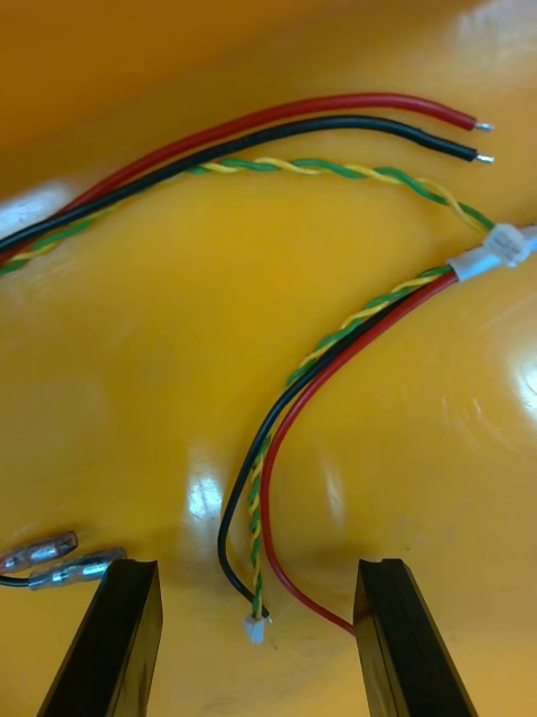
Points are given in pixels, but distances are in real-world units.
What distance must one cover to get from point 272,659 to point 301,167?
131 mm

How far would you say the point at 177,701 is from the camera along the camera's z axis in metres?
0.14

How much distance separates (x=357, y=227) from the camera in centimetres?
7.5

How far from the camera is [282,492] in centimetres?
10.0

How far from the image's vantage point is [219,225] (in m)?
0.07

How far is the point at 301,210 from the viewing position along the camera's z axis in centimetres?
7.4

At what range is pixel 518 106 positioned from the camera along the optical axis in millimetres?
67

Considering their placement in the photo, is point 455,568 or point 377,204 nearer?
point 377,204

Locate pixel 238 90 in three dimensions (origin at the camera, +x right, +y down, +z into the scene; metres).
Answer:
(-0.003, -0.041, 0.067)

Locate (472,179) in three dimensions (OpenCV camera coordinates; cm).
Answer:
(3.5, -2.9, 7.2)

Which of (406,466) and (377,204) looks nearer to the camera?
(377,204)

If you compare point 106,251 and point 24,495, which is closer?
point 106,251

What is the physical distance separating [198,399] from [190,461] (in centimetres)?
1.6

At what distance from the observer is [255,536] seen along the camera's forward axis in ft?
0.34

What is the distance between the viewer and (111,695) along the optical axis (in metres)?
0.07

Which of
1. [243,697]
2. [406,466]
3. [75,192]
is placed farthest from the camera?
[243,697]

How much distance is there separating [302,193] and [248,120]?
0.01m

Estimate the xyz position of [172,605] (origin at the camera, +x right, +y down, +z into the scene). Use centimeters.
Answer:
(-2.3, 6.6, 11.7)

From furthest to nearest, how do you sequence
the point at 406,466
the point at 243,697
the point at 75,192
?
the point at 243,697, the point at 406,466, the point at 75,192

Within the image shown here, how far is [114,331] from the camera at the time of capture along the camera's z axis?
3.28 inches

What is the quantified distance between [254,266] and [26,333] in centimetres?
4.5

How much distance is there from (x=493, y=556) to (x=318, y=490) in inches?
1.97
